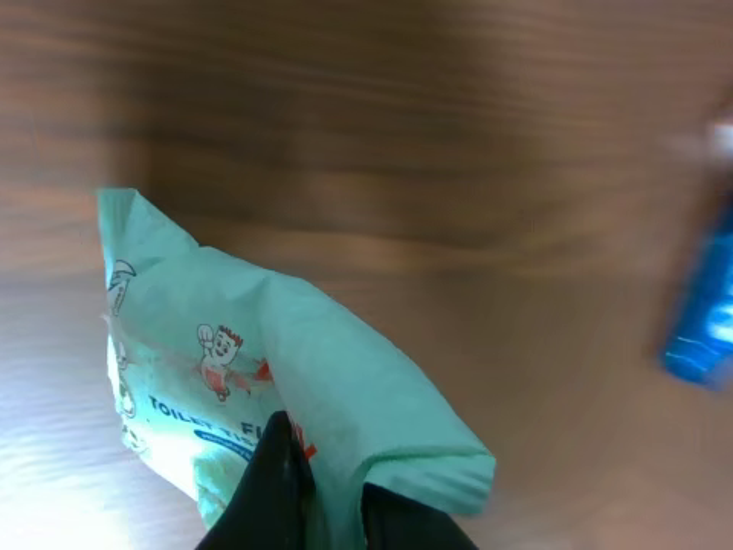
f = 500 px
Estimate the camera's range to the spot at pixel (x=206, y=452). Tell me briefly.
11.8 centimeters.
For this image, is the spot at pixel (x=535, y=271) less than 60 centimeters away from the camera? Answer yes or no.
yes
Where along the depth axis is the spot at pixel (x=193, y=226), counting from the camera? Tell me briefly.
Looks like 18.8 centimeters.
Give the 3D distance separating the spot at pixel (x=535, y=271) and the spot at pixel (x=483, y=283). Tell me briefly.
About 3.6 centimeters, straight-line.
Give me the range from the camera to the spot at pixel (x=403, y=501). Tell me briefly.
The depth is 6.6 centimeters.
